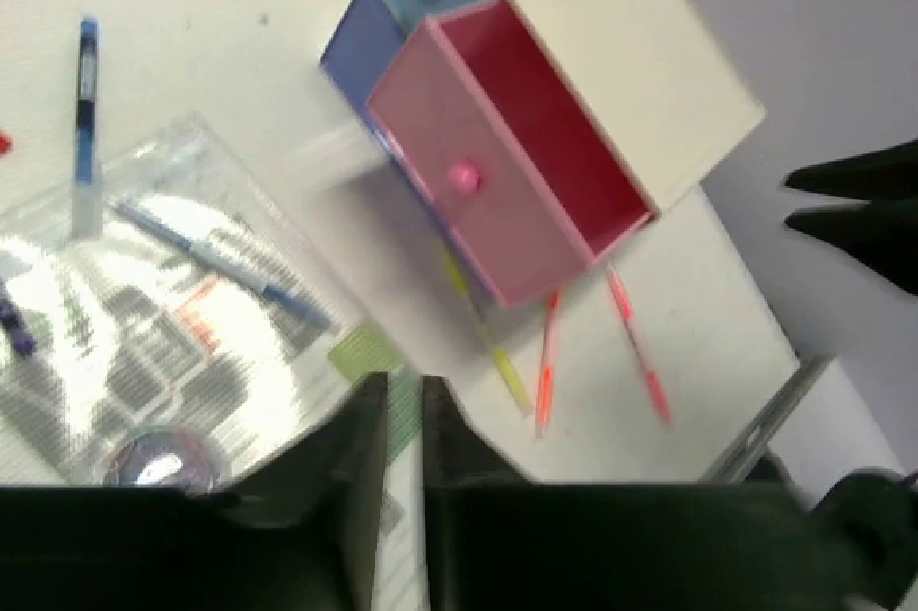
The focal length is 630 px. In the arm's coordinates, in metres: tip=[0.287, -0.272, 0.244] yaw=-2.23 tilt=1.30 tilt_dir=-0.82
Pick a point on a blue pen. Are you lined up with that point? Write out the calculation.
Blue pen: pixel (86, 201)
Where the gripper would land if it went straight down: (206, 485)
Offset right in the picture ≈ -0.086 m
Offset up in the picture ≈ 0.150 m
Picture right, in the arm's axes = (cos(yaw), sin(yaw)) = (cos(-2.23), sin(-2.23)) = (-0.612, -0.790)
Picture up, in the arm's axes = (-sin(yaw), cos(yaw)) = (0.790, -0.612)
Move = offset right × picture right + offset up × picture up = -0.086 × (-0.612, -0.790) + 0.150 × (0.790, -0.612) = (0.171, -0.024) m
Goal = tip + move = (0.287, -0.272) + (0.171, -0.024) = (0.458, -0.296) m
Distance to move = √(0.171² + (-0.024)²) = 0.173 m
Lined up (within 0.02 m)? 0.173 ≥ 0.02, so no
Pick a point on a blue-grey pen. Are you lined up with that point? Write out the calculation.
Blue-grey pen: pixel (137, 217)
Where the gripper would land if it went straight down: (206, 485)
Offset right in the picture ≈ -0.059 m
Offset up in the picture ≈ 0.148 m
Picture right, in the arm's axes = (cos(yaw), sin(yaw)) = (cos(-2.23), sin(-2.23)) = (-0.612, -0.790)
Picture up, in the arm's axes = (-sin(yaw), cos(yaw)) = (0.790, -0.612)
Move = offset right × picture right + offset up × picture up = -0.059 × (-0.612, -0.790) + 0.148 × (0.790, -0.612) = (0.153, -0.044) m
Goal = tip + move = (0.287, -0.272) + (0.153, -0.044) = (0.440, -0.316) m
Distance to move = √(0.153² + (-0.044)²) = 0.159 m
Lined up (within 0.02 m)? 0.159 ≥ 0.02, so no
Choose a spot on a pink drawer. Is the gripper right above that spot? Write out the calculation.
Pink drawer: pixel (494, 139)
Where the gripper would land if it went straight down: (206, 485)
Offset right in the picture ≈ 0.089 m
Offset up in the picture ≈ 0.160 m
Picture right, in the arm's axes = (cos(yaw), sin(yaw)) = (cos(-2.23), sin(-2.23)) = (-0.612, -0.790)
Picture up, in the arm's axes = (-sin(yaw), cos(yaw)) = (0.790, -0.612)
Move = offset right × picture right + offset up × picture up = 0.089 × (-0.612, -0.790) + 0.160 × (0.790, -0.612) = (0.072, -0.168) m
Goal = tip + move = (0.287, -0.272) + (0.072, -0.168) = (0.359, -0.440) m
Distance to move = √(0.072² + (-0.168)²) = 0.183 m
Lined up (within 0.02 m)? 0.183 ≥ 0.02, so no
